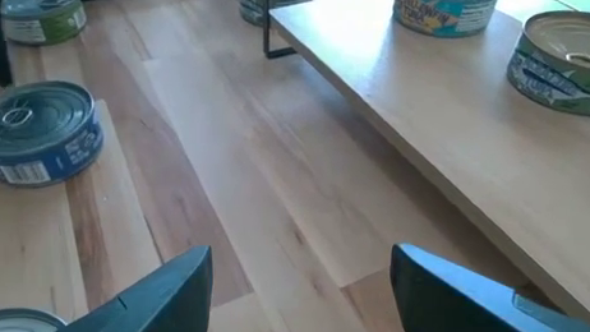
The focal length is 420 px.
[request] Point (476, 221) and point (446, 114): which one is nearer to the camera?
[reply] point (476, 221)
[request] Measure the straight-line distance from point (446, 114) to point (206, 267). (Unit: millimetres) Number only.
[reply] 234
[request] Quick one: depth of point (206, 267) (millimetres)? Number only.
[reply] 93
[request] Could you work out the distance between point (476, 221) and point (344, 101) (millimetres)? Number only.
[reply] 171
